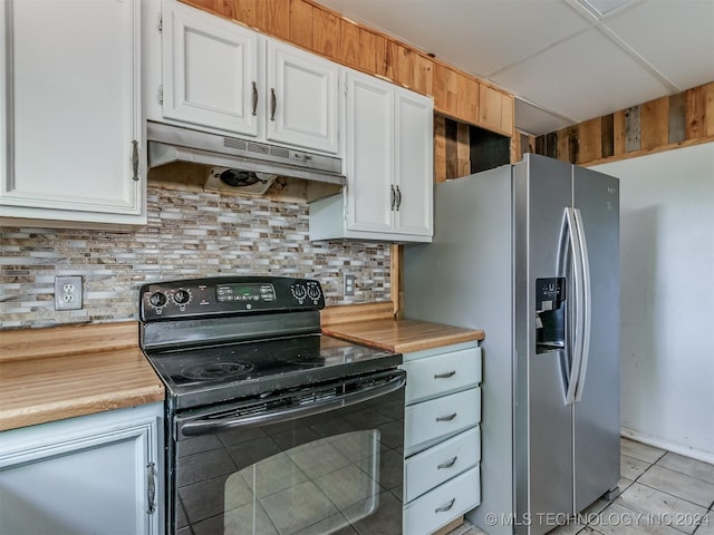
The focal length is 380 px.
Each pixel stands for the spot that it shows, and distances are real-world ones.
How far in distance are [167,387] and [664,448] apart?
3.18 m

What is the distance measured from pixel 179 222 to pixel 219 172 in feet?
0.92

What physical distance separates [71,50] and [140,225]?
544 mm

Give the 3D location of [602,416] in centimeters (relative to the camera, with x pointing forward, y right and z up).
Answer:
(197, 126, -77)

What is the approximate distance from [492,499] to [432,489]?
36 centimetres

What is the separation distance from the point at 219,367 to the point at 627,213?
9.80ft

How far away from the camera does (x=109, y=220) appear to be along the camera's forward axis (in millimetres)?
1212

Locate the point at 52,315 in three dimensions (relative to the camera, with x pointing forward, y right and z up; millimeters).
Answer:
(1345, -1069, -171)

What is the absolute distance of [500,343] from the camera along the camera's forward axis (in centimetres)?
176

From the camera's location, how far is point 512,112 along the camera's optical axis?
2.63m

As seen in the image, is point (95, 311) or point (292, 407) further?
point (95, 311)

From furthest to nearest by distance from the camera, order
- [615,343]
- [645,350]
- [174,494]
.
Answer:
[645,350] > [615,343] > [174,494]

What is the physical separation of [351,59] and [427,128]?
20.9 inches

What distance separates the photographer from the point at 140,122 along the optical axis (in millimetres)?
1250

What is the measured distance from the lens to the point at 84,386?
1002 millimetres

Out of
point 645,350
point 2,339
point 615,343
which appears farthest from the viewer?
point 645,350

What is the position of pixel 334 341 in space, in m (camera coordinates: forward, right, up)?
(1.69, -0.10, -0.33)

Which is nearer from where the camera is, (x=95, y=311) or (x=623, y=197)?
(x=95, y=311)

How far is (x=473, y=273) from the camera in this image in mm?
1875

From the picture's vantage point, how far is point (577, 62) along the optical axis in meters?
2.22

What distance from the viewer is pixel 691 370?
8.25 ft

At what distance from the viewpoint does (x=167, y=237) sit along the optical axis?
1574 millimetres

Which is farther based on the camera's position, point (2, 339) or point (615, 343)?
point (615, 343)
